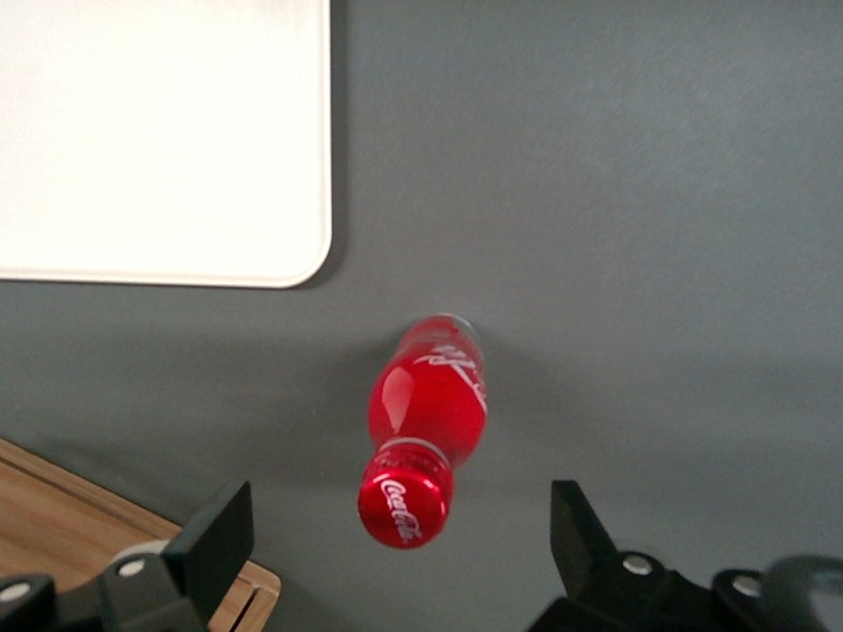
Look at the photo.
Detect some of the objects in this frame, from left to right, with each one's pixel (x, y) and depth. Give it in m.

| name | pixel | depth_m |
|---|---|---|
| wooden board | [55, 522] | 0.316 |
| white tray | [142, 141] | 0.317 |
| red Coca-Cola bottle | [428, 404] | 0.202 |

